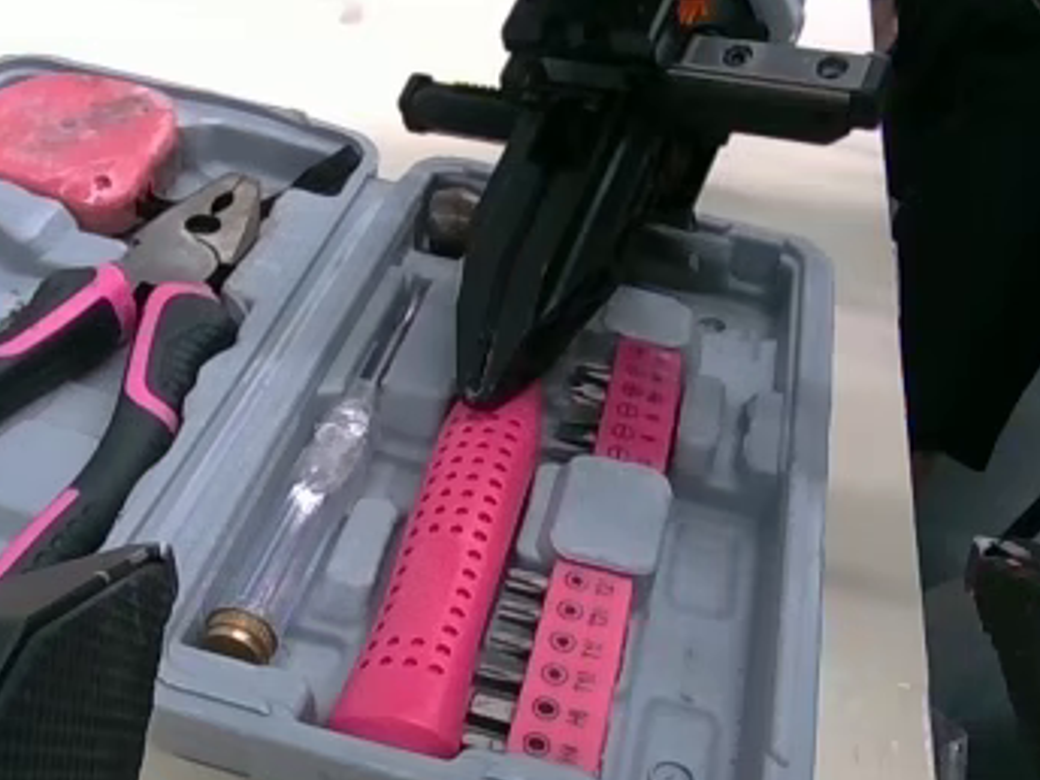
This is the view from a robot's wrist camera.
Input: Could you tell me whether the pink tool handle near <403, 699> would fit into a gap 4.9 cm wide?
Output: Yes.
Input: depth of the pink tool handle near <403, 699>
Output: Around 20.4 cm.
